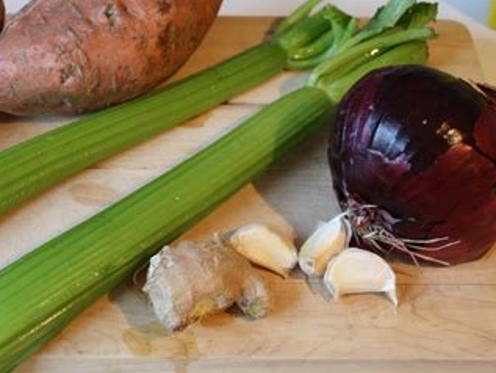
**Question:** 0.6 inches wide hole, the ginger root at (202, 282) pass or not
Write 1 for yes and 0 for no.
**Answer:** 0

**Question:** Could you tell me how far apart the ginger root at (202, 282) and the peeled garlic clove at (360, 275) really are? A rough figure will do.
**Answer:** About 3 inches

